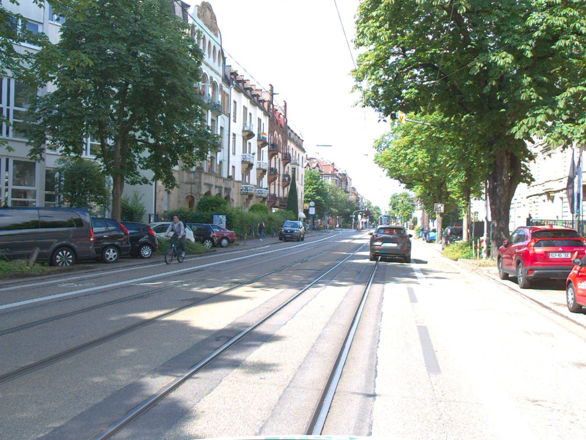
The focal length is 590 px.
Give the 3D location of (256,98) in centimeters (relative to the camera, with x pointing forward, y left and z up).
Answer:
(7809, 488, 1528)

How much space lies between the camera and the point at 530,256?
1587cm

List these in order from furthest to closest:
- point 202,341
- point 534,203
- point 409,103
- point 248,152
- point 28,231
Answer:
point 248,152 > point 534,203 > point 409,103 > point 28,231 > point 202,341

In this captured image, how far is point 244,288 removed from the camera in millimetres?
13613

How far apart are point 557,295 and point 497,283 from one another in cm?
283

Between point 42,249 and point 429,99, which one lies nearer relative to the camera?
point 42,249

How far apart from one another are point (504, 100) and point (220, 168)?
44.6 m

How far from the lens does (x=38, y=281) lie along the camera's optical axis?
14.8 metres

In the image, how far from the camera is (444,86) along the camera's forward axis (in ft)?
81.8

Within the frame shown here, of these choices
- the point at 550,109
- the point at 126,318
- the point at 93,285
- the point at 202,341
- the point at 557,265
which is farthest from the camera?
the point at 550,109

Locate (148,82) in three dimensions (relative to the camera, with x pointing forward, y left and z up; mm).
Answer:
(23093, 5702, 5149)

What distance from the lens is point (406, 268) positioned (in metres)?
21.5

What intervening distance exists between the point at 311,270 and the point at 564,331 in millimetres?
10761

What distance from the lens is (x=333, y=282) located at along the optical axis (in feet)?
51.4

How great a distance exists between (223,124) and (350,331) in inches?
2196

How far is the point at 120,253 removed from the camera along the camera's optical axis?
21.7 meters

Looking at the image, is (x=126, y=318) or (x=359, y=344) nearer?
(x=359, y=344)

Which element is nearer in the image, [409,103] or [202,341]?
[202,341]

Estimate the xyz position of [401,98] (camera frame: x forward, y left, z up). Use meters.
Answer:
(27.88, -5.10, 5.45)

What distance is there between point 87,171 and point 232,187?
27.2 metres

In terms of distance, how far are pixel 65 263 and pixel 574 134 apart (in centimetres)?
1620

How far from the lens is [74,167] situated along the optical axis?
33193mm

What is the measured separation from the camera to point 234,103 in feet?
222
